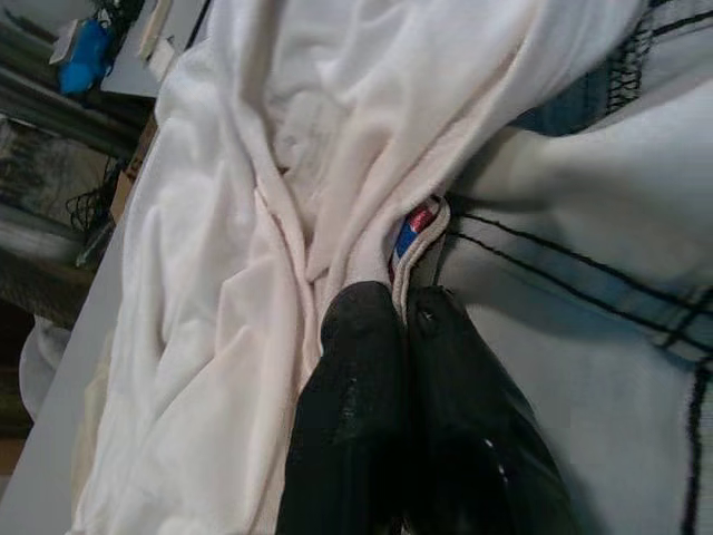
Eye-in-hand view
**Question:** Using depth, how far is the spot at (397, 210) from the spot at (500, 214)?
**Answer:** Estimated: 0.9 in.

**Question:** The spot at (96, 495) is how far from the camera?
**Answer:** The depth is 7.6 in.

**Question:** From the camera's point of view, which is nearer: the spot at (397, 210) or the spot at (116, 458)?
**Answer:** That's the spot at (397, 210).

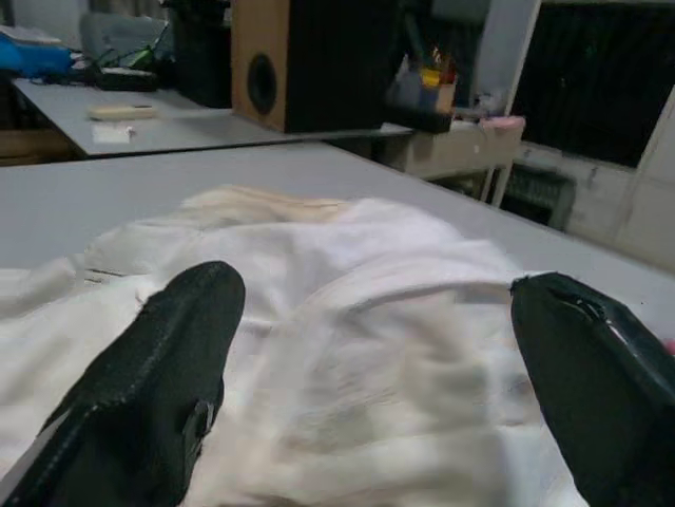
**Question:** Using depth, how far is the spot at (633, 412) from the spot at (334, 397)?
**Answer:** Estimated: 3.3 in.

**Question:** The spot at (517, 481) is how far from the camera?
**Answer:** The depth is 4.4 in.

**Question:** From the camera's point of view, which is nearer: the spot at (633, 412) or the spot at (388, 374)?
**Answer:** That's the spot at (633, 412).

